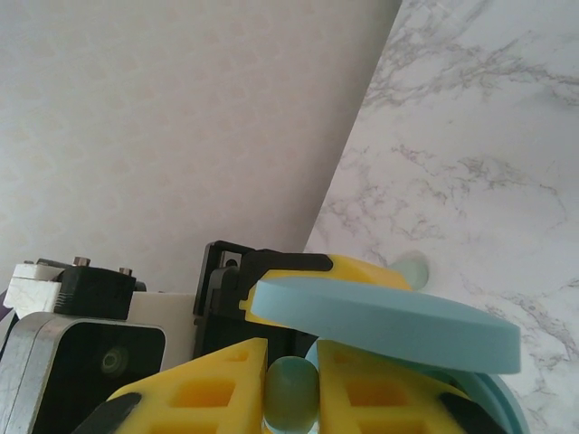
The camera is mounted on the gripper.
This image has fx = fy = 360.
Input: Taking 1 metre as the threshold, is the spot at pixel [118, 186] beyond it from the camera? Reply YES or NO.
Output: NO
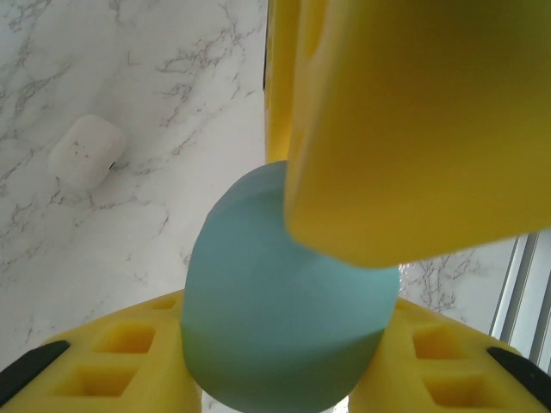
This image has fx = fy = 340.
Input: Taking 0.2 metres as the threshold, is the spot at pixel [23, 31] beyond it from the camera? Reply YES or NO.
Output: YES
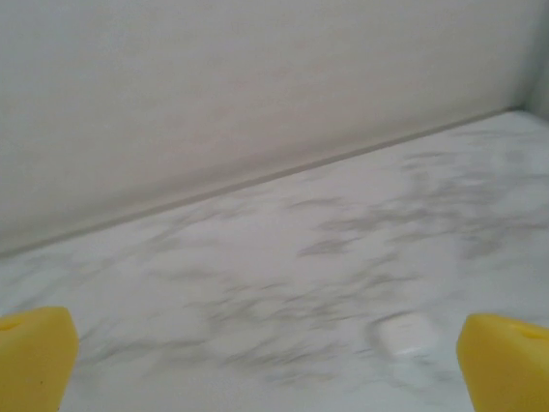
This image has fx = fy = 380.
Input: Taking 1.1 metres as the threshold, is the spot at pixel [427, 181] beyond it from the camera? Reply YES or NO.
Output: NO
